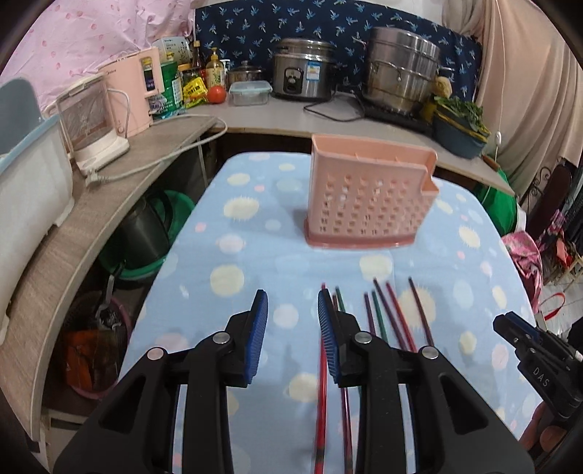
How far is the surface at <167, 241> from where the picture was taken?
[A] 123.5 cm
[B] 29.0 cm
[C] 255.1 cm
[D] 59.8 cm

[D] 59.8 cm

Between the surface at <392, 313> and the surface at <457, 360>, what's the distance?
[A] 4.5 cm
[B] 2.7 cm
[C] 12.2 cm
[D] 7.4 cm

[C] 12.2 cm

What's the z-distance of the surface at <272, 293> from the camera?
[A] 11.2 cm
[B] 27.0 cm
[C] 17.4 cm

[B] 27.0 cm

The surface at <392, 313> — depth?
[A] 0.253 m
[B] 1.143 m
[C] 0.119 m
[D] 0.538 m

[A] 0.253 m

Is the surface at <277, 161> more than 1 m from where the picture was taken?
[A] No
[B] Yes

[A] No

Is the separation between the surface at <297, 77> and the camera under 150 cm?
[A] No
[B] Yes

[B] Yes

